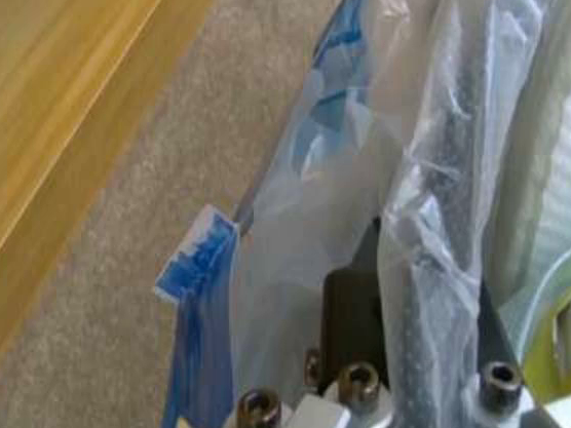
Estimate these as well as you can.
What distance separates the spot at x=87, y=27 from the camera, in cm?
46.1 centimeters.
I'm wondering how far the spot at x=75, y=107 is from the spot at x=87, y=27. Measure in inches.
2.4 inches.
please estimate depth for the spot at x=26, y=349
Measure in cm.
45.0 centimeters.
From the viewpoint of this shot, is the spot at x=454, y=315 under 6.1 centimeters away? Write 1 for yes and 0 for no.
0
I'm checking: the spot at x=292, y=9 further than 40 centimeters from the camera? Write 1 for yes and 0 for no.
1
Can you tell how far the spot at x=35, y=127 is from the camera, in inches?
16.6 inches.
